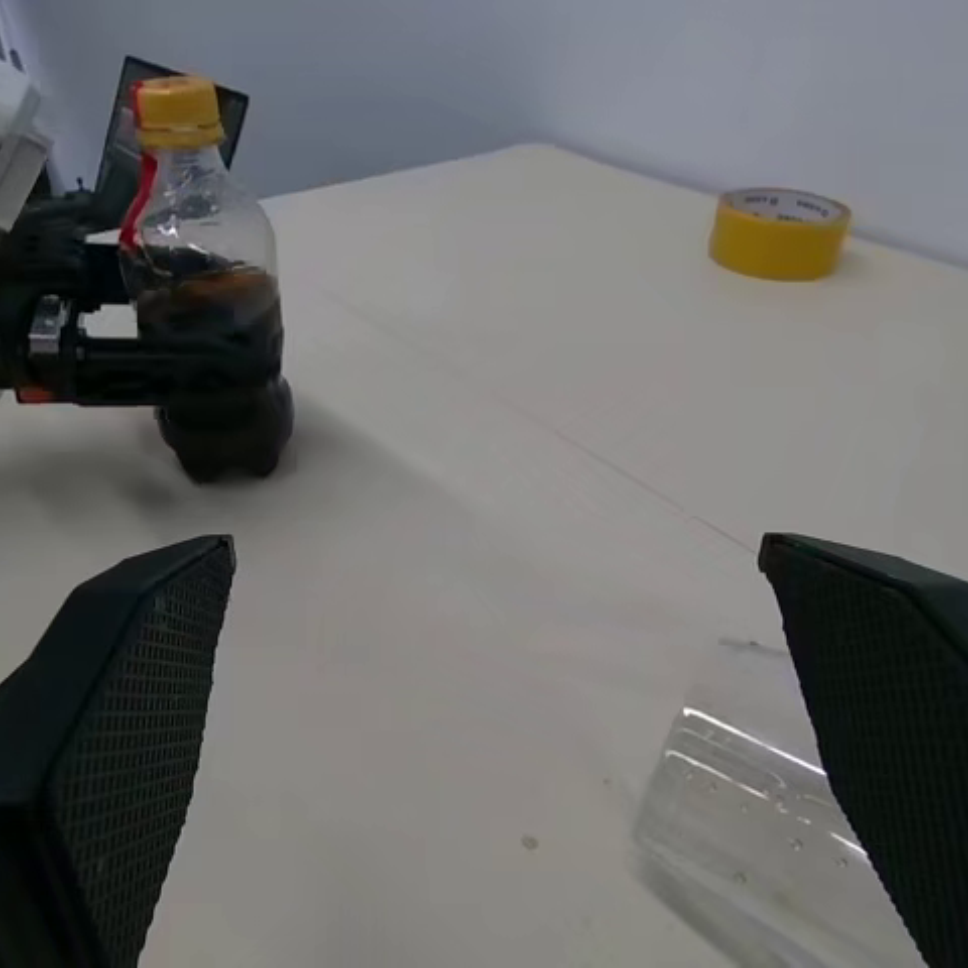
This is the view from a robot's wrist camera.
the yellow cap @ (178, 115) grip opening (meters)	0.030
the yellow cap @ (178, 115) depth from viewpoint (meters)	0.285
